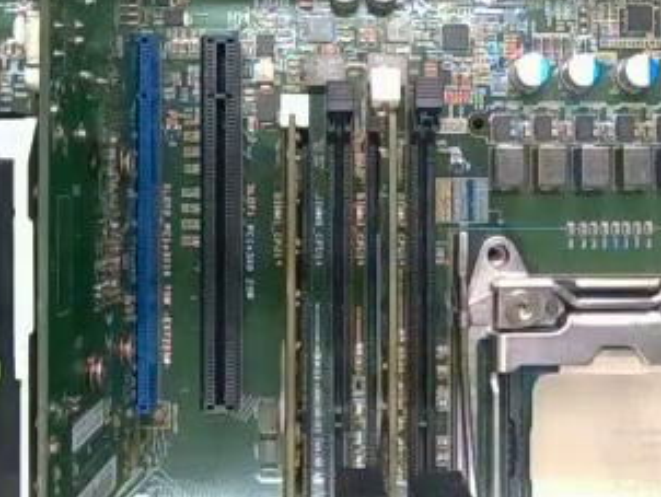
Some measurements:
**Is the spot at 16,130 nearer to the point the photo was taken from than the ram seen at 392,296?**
Yes

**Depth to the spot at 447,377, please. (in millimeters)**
216 mm

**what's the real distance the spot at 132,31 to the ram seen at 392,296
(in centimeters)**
8.8 cm

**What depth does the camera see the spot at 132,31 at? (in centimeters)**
19.9 cm

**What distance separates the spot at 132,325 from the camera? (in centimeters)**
20.2 cm

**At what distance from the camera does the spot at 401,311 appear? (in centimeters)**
21.5 cm

